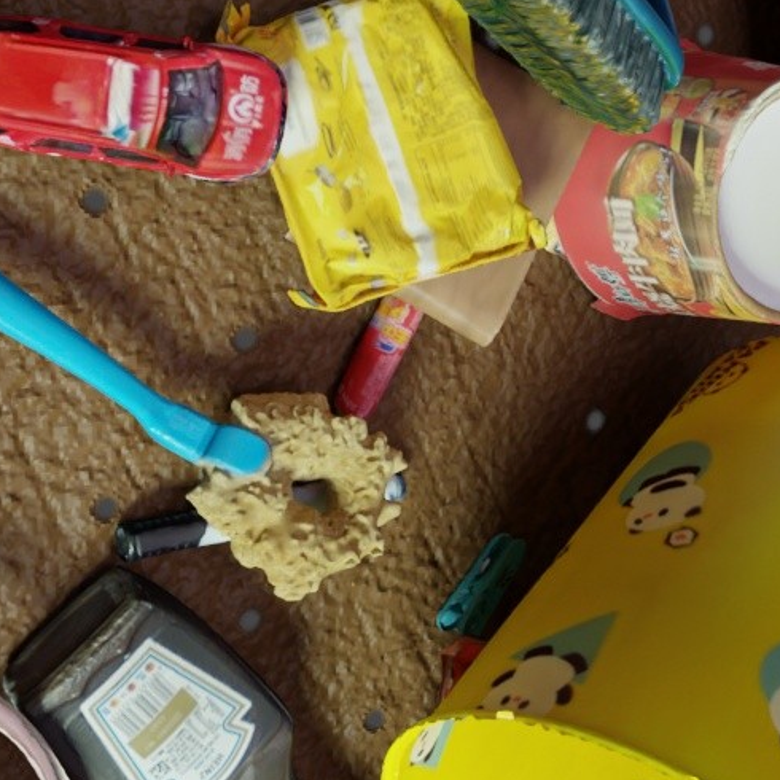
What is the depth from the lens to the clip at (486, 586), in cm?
68.6
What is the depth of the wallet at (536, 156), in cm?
62.5
